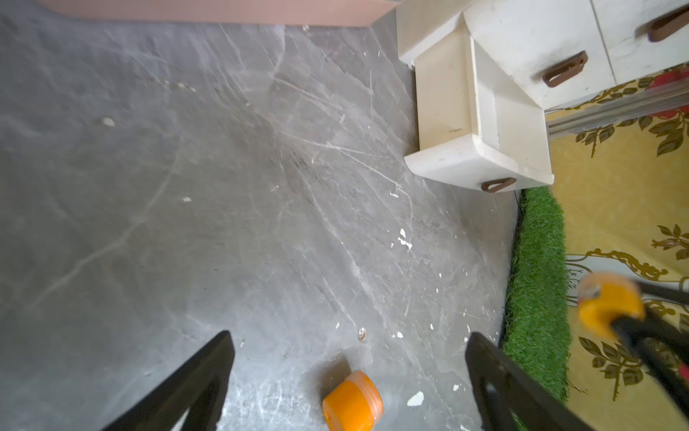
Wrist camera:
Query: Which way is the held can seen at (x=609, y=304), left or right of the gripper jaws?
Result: right
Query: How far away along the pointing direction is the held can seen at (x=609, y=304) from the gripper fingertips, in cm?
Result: 6.8 cm
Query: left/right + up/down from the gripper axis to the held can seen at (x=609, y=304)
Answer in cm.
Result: 19.6 cm to the right, then 5.3 cm down
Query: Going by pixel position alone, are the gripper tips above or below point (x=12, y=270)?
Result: below
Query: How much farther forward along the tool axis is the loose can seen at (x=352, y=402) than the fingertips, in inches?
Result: 1.2 in
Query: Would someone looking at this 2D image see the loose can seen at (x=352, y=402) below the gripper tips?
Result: yes
